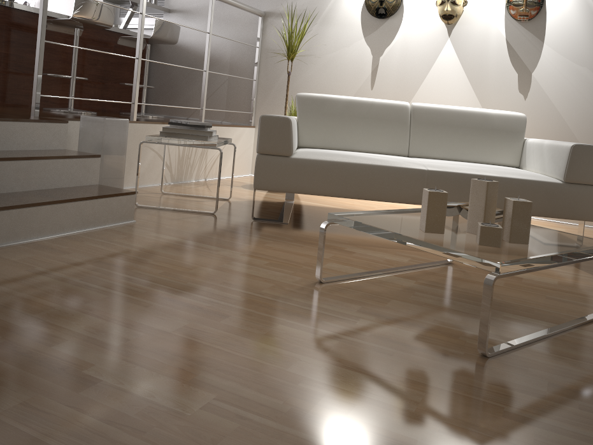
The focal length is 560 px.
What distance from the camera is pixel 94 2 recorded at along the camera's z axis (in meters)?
3.95

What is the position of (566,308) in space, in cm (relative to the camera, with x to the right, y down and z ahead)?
(95, 30, 204)

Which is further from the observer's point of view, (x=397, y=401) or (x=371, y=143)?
(x=371, y=143)

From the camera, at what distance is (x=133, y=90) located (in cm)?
364

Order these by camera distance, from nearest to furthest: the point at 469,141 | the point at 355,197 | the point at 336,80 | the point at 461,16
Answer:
the point at 355,197, the point at 469,141, the point at 461,16, the point at 336,80

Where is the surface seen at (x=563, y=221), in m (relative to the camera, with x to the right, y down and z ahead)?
(1.89, -0.01, 3.99)

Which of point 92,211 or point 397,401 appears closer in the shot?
point 397,401

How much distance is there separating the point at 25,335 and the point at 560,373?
4.39ft

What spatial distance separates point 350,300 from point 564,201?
5.09ft

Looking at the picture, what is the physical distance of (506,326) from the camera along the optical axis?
5.90ft

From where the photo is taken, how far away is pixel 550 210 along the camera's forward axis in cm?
286

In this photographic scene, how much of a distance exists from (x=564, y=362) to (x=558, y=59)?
2956 millimetres

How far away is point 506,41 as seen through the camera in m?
3.96

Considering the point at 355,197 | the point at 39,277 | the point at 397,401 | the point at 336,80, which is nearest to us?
the point at 397,401

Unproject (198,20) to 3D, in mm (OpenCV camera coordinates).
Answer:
(-952, -1932, 5163)

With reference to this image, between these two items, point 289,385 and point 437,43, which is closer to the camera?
point 289,385

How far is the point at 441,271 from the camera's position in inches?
93.9

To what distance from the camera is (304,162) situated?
2.86 m

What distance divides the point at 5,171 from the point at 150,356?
1.43 metres

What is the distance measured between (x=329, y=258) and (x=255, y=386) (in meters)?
1.17

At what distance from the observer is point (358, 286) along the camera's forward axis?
6.78 ft

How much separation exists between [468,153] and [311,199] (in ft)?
3.76

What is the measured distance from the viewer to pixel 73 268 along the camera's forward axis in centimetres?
197
